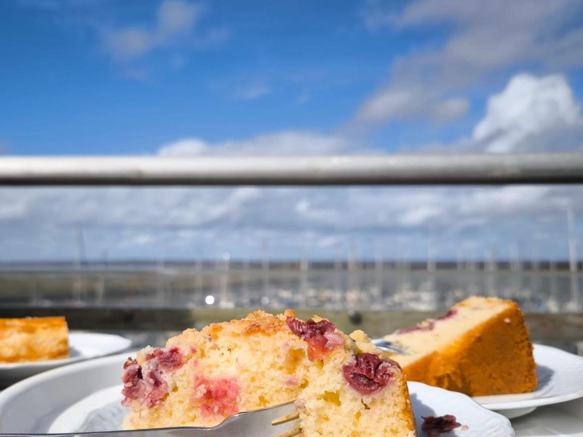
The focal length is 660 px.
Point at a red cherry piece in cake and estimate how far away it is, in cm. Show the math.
Pixel: (368, 373)
Endpoints: (344, 377), (397, 364)
Apparent size = √((397 - 344)² + (377 - 364)²) = 55 px
Actual size ≈ 2.4 cm
Distance from the camera = focal length · actual size / apparent size = 660 · 2.4 / 55 = 28.8 cm
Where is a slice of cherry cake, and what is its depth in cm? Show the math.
Pixel: (274, 376)
Endpoints: (125, 376), (412, 417)
Apparent size = √((412 - 125)² + (417 - 376)²) = 290 px
Actual size ≈ 13.1 cm
Distance from the camera = focal length · actual size / apparent size = 660 · 13.1 / 290 = 29.8 cm
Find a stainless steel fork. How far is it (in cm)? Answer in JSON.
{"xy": [226, 435], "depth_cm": 27.2}
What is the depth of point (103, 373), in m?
0.393
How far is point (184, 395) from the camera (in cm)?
31.5
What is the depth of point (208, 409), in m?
0.312
